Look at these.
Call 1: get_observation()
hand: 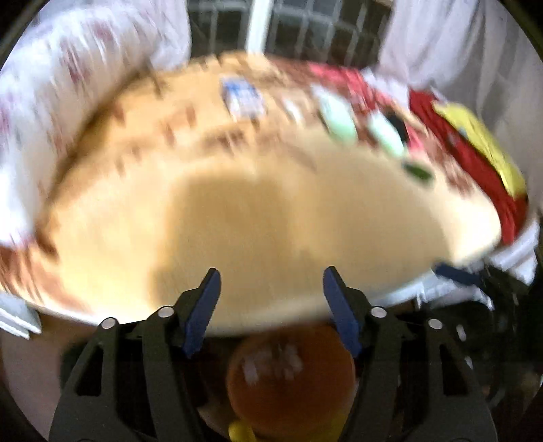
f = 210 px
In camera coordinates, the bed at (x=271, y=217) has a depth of 18 cm.
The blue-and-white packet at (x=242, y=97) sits 28 cm from the camera.
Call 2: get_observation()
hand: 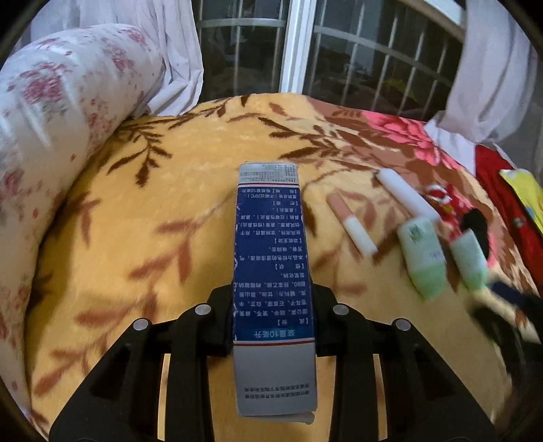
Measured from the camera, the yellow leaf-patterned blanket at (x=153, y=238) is 18 cm away.
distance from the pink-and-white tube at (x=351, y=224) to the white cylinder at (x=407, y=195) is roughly 11 cm
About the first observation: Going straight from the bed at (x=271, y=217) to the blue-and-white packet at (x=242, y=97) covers 22 cm.
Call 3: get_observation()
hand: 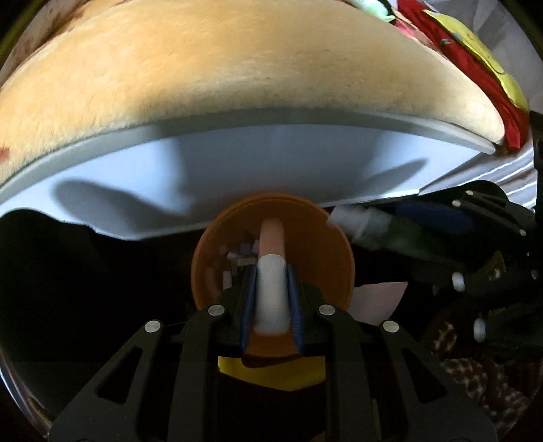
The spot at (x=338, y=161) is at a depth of 28 cm.
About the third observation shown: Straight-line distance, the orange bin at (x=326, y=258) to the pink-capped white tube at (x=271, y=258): 27 cm.
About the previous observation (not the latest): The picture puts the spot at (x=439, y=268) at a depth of 16 cm.
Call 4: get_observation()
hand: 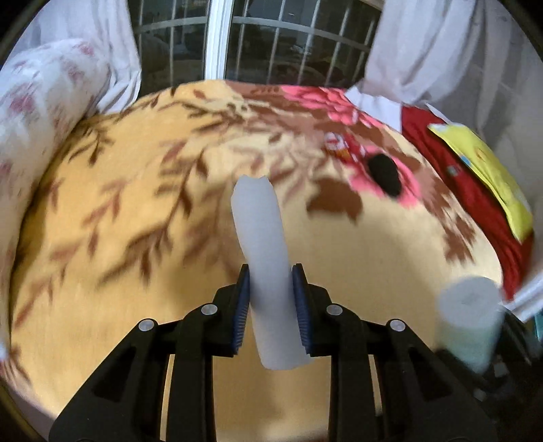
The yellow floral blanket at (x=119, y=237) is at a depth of 19 cm.
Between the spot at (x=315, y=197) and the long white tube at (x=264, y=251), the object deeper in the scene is the spot at (x=315, y=197).
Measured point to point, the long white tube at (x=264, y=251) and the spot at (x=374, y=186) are 30 cm apart.
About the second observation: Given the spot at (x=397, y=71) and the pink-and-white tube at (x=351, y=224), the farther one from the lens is the spot at (x=397, y=71).
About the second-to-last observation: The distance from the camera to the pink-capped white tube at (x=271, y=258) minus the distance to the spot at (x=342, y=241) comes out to -20 cm.
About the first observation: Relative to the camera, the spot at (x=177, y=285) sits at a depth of 14 cm.
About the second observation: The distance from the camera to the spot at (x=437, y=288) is 16 cm.
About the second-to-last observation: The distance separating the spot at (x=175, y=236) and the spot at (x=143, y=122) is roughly 38 cm.
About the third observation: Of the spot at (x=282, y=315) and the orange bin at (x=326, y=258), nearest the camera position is the spot at (x=282, y=315).
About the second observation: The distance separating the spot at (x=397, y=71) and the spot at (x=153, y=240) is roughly 75 cm.
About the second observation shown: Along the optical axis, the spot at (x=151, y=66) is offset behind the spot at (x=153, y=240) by 11 cm.
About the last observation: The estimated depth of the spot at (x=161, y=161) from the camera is 28 cm.
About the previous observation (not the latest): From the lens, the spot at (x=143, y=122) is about 9 cm away.
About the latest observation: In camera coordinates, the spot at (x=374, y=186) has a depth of 34 cm.
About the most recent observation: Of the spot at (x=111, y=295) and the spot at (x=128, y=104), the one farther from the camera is the spot at (x=128, y=104).
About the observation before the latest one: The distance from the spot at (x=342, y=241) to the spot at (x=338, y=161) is 13 cm.
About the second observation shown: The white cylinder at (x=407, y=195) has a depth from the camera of 24 cm.
